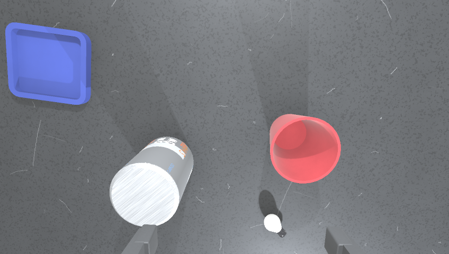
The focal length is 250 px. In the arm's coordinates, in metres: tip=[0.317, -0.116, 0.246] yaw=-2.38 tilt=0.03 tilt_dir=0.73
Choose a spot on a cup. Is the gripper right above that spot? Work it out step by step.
Cup: pixel (303, 147)
Going straight down, the gripper lands at: (235, 133)
Offset right in the image ≈ 0.094 m
Offset up in the image ≈ -0.015 m
Image right, in the arm's axes = (cos(yaw), sin(yaw)) = (cos(-2.38), sin(-2.38)) = (-0.724, -0.690)
Image up, in the arm's axes = (-sin(yaw), cos(yaw)) = (0.690, -0.724)
Move = offset right × image right + offset up × image up = 0.094 × (-0.724, -0.690) + (-0.015) × (0.690, -0.724) = (-0.078, -0.054) m
Goal = tip + move = (0.317, -0.116) + (-0.078, -0.054) = (0.239, -0.170) m
Distance to move = √((-0.078)² + (-0.054)²) = 0.095 m
Lined up (within 0.02 m)? 0.095 ≥ 0.02, so no
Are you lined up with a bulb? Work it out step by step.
Bulb: pixel (274, 225)
Going straight down, the gripper lands at: (235, 133)
Offset right in the image ≈ 0.059 m
Offset up in the image ≈ -0.128 m
Image right, in the arm's axes = (cos(yaw), sin(yaw)) = (cos(-2.38), sin(-2.38)) = (-0.724, -0.690)
Image up, in the arm's axes = (-sin(yaw), cos(yaw)) = (0.690, -0.724)
Move = offset right × image right + offset up × image up = 0.059 × (-0.724, -0.690) + (-0.128) × (0.690, -0.724) = (-0.131, 0.052) m
Goal = tip + move = (0.317, -0.116) + (-0.131, 0.052) = (0.186, -0.064) m
Distance to move = √((-0.131)² + 0.052²) = 0.141 m
Lined up (within 0.02 m)? 0.141 ≥ 0.02, so no
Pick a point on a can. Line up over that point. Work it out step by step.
Can: pixel (152, 182)
Going straight down, the gripper lands at: (235, 133)
Offset right in the image ≈ -0.085 m
Offset up in the image ≈ -0.024 m
Image right, in the arm's axes = (cos(yaw), sin(yaw)) = (cos(-2.38), sin(-2.38)) = (-0.724, -0.690)
Image up, in the arm's axes = (-sin(yaw), cos(yaw)) = (0.690, -0.724)
Move = offset right × image right + offset up × image up = -0.085 × (-0.724, -0.690) + (-0.024) × (0.690, -0.724) = (0.045, 0.076) m
Goal = tip + move = (0.317, -0.116) + (0.045, 0.076) = (0.362, -0.040) m
Distance to move = √(0.045² + 0.076²) = 0.088 m
Lined up before moving (within 0.02 m)? 0.088 ≥ 0.02, so no
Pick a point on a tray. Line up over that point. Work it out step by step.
Tray: pixel (48, 63)
Going straight down, the gripper lands at: (235, 133)
Offset right in the image ≈ -0.252 m
Offset up in the image ≈ 0.095 m
Image right, in the arm's axes = (cos(yaw), sin(yaw)) = (cos(-2.38), sin(-2.38)) = (-0.724, -0.690)
Image up, in the arm's axes = (-sin(yaw), cos(yaw)) = (0.690, -0.724)
Move = offset right × image right + offset up × image up = -0.252 × (-0.724, -0.690) + 0.095 × (0.690, -0.724) = (0.248, 0.105) m
Goal = tip + move = (0.317, -0.116) + (0.248, 0.105) = (0.565, -0.011) m
Distance to move = √(0.248² + 0.105²) = 0.269 m
Lined up before moving (within 0.02 m)? 0.269 ≥ 0.02, so no
